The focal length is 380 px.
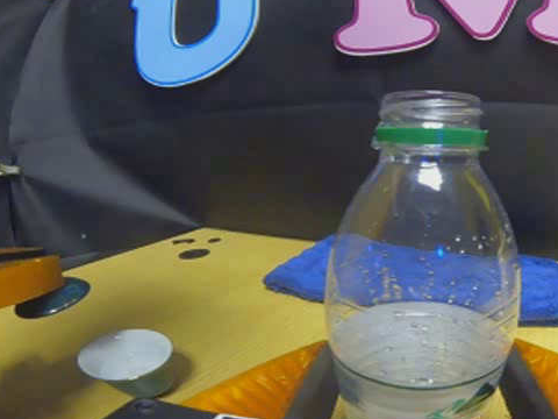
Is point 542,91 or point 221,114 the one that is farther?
point 221,114

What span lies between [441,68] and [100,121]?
643mm

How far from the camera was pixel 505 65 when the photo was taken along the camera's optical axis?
1.369 ft

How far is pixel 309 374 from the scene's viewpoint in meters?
0.118

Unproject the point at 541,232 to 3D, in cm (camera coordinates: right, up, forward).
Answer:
(37.2, -3.2, 45.5)

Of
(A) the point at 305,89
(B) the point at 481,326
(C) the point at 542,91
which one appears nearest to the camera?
(B) the point at 481,326

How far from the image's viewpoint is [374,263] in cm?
10.4

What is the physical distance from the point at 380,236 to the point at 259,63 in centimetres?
61.1

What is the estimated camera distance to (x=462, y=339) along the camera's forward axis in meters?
0.093

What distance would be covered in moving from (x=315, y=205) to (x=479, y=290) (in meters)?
0.575

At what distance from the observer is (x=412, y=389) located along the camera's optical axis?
0.098 metres

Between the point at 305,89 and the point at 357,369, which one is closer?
the point at 357,369

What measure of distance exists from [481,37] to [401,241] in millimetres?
470

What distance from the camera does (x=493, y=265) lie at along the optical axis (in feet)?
0.309

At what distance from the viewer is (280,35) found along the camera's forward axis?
23.60 inches

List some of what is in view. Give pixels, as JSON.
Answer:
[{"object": "uncapped water bottle", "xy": [421, 271]}, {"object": "open teacup", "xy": [130, 360]}]

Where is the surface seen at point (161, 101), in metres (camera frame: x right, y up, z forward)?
(-0.243, 0.232, 0.699)

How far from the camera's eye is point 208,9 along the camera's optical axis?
0.647 m
